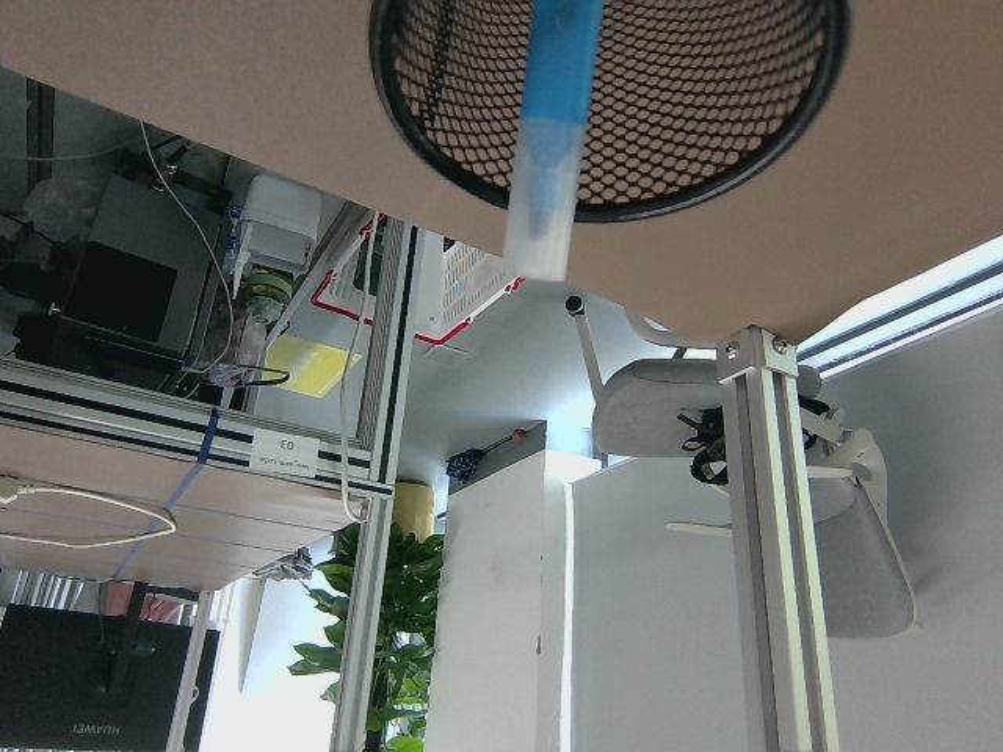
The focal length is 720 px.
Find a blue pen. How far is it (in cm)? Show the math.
Pixel: (566, 27)
Endpoints: (519, 133), (583, 141)
Apparent span = √((583 - 519)² + (141 - 133)²) = 64 px
True span ≈ 1.5 cm
Distance = focal length · true span / apparent span = 720 · 1.5 / 64 = 16.9 cm
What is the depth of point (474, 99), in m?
0.179
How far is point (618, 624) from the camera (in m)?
2.409
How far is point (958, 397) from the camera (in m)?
1.614
